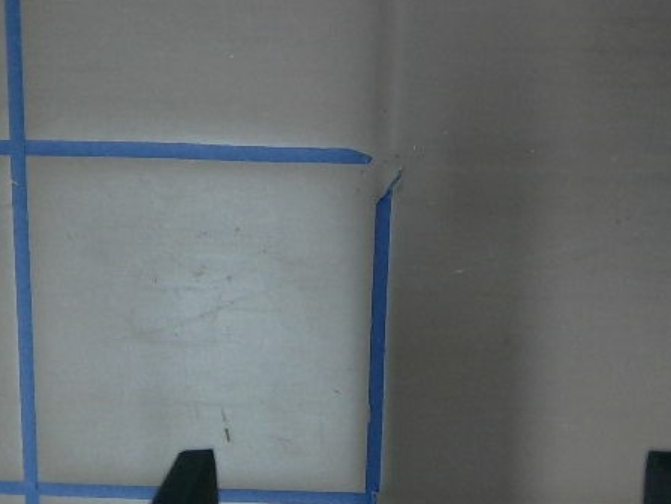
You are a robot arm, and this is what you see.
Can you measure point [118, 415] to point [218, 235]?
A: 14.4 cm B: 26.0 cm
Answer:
A
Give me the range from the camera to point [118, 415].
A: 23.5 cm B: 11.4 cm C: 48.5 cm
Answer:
C
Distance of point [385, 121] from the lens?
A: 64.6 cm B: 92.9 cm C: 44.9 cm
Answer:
C
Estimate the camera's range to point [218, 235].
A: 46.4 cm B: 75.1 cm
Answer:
A
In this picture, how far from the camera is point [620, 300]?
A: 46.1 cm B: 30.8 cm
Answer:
A
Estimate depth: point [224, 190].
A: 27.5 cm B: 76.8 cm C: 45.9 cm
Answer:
C
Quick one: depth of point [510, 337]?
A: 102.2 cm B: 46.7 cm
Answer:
B
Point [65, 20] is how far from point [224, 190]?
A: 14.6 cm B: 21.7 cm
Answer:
A
